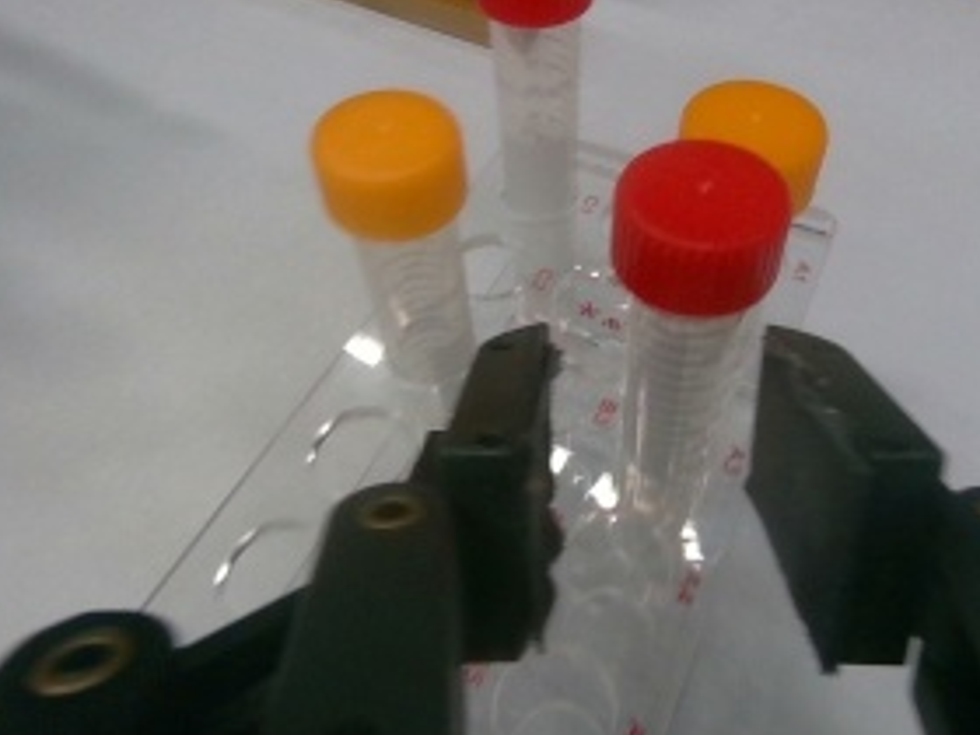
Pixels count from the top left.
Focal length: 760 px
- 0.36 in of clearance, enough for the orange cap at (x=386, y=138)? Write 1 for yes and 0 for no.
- 0
